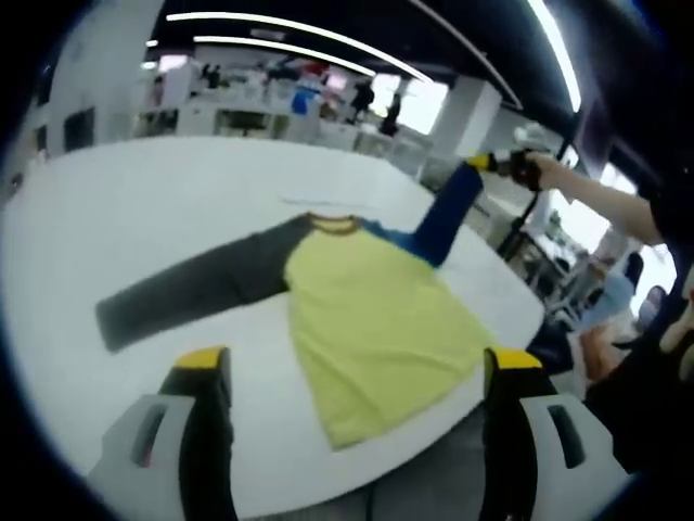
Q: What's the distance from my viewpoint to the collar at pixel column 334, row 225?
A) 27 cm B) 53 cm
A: B
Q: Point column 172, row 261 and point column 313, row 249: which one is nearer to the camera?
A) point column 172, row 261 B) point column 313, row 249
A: A
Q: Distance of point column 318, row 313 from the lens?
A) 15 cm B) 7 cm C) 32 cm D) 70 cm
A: C
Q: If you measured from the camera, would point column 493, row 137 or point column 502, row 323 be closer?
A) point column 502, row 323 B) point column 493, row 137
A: A
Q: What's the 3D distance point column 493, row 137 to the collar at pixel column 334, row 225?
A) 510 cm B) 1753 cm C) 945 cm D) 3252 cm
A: A
